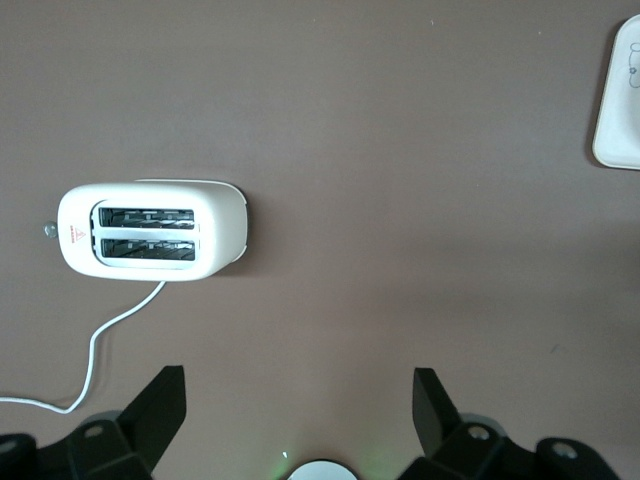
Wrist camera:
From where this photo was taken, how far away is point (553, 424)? Its depth is about 27.0 inches.
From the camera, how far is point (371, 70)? About 24.0 inches from the camera.
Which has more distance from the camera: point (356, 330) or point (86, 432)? Point (356, 330) lies farther out.
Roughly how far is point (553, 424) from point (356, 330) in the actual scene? roughly 15.5 inches
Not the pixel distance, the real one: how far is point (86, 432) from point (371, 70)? About 24.3 inches.
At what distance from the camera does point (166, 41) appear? 24.4 inches or so.
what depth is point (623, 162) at Depth: 23.7 inches.
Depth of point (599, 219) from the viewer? 24.6 inches, roughly.
